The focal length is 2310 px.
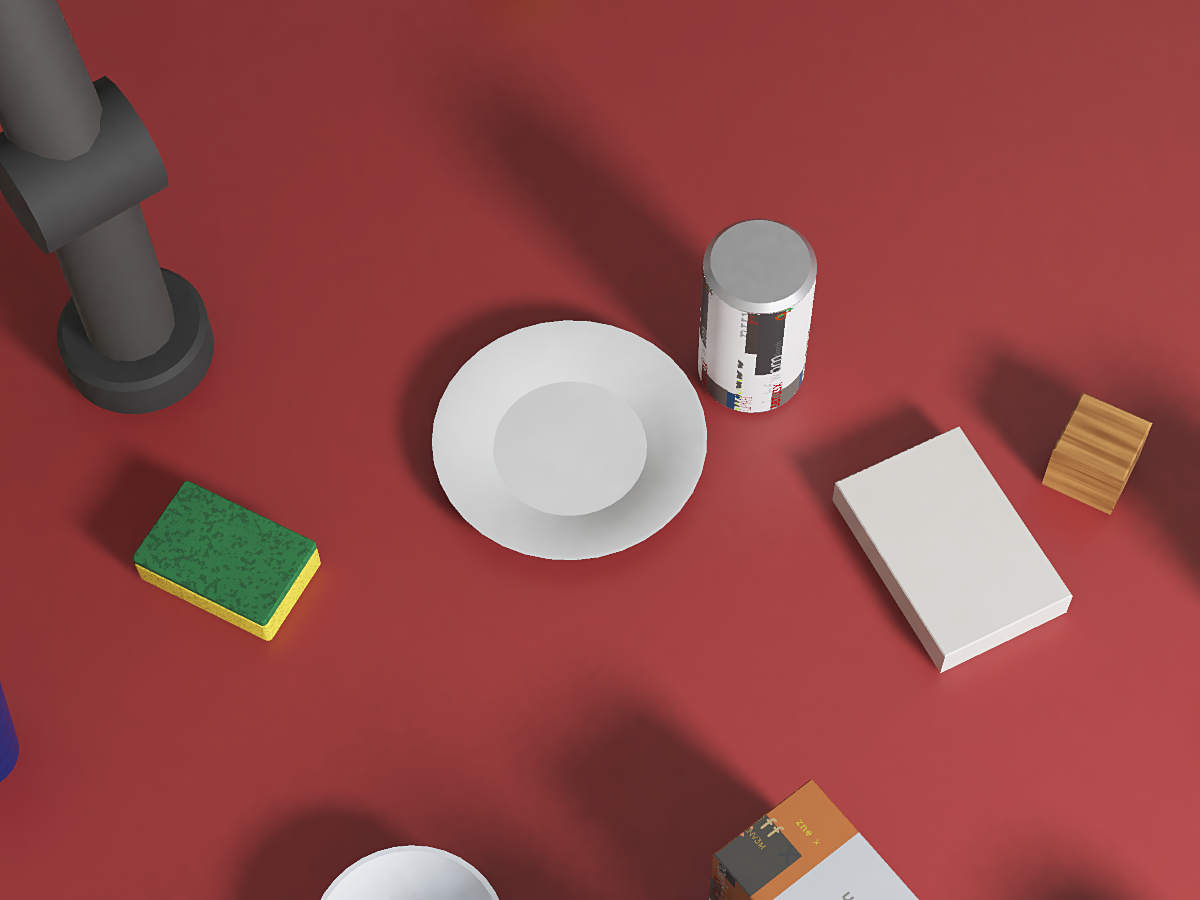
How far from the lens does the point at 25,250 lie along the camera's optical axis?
149.1 cm

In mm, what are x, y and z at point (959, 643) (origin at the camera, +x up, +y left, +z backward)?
(-111, -206, -1323)

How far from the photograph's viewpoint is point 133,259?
1.331 metres

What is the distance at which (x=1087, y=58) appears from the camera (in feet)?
5.111

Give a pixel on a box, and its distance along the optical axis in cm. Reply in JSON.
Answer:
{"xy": [951, 548], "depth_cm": 135.3}

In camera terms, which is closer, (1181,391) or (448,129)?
(1181,391)

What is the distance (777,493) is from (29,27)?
20.25 inches

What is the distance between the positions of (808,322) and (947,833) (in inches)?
12.12

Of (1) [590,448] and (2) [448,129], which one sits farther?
(2) [448,129]

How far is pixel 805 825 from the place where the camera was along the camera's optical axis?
1.214 metres

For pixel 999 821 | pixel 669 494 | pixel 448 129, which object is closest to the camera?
pixel 999 821

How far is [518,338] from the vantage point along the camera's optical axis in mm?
1435

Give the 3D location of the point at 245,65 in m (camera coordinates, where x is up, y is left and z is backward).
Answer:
(0.260, 0.240, -1.563)

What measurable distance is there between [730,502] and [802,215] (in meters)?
0.217

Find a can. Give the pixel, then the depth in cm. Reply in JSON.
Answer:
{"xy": [755, 314], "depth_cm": 132.3}

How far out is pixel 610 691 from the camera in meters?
1.337

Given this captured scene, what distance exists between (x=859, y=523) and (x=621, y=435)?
158mm

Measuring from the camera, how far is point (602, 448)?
1411 millimetres

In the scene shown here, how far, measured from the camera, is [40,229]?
4.088ft
